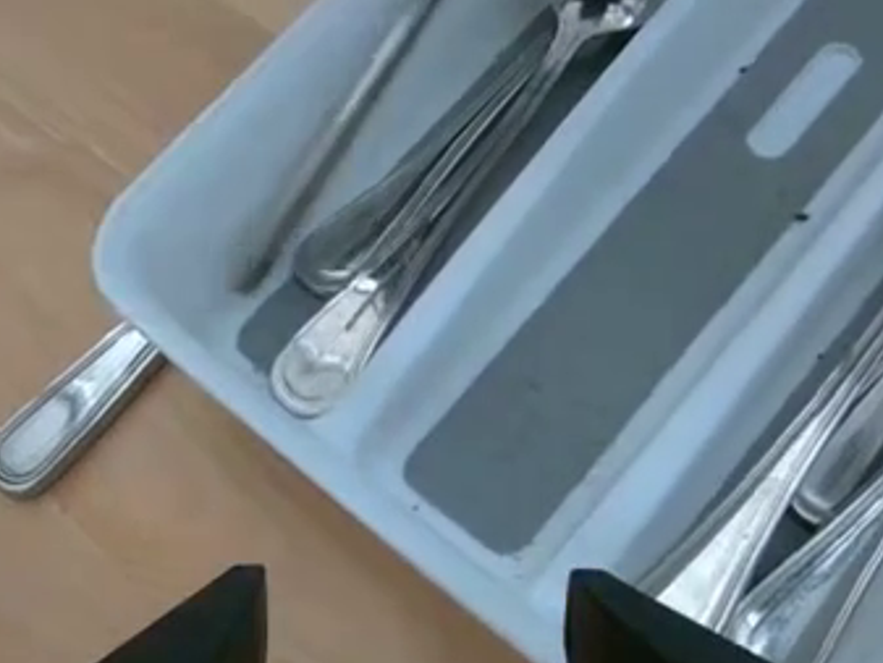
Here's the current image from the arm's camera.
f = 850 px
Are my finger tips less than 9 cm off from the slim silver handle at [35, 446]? No.
